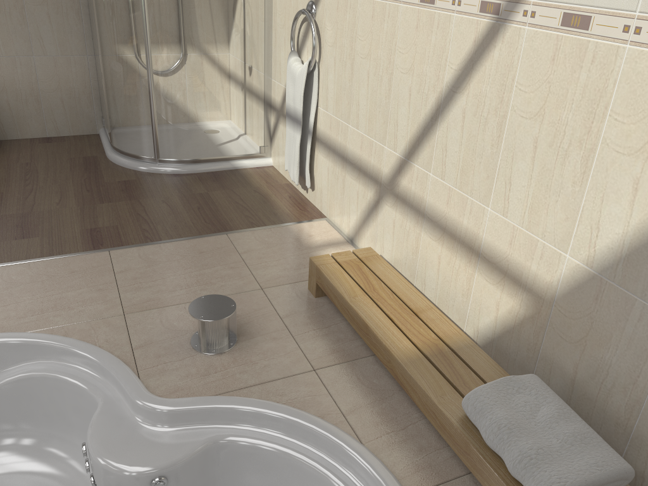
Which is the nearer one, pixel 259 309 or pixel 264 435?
pixel 264 435

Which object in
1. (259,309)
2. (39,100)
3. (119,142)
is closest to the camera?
(259,309)

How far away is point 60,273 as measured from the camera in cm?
215

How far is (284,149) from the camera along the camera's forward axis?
10.3ft

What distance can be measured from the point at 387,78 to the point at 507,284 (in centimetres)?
89

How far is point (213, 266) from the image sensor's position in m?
2.26

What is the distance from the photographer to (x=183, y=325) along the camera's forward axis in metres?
1.90

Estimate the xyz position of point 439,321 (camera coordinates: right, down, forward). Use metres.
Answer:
(0.36, 0.25, 1.76)

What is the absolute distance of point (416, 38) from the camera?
1.86m

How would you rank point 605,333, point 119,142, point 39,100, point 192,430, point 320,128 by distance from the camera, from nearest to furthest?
point 605,333 → point 192,430 → point 320,128 → point 119,142 → point 39,100

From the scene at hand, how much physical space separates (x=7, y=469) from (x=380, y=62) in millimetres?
1881

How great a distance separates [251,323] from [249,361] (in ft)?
0.67

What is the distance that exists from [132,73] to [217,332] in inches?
71.7

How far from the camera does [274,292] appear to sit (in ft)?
6.94

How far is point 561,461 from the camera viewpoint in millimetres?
1178

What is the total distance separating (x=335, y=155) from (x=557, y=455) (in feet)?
5.47

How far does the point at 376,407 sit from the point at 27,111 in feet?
9.99

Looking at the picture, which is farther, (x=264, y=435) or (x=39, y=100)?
(x=39, y=100)

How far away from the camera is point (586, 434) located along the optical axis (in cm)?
124

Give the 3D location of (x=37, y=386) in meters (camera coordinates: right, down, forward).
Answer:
(-0.90, 0.45, 1.77)

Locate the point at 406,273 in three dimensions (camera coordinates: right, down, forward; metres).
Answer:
(0.31, 0.12, 2.13)

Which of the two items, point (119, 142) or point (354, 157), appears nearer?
point (354, 157)

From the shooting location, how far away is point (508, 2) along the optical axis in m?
1.47
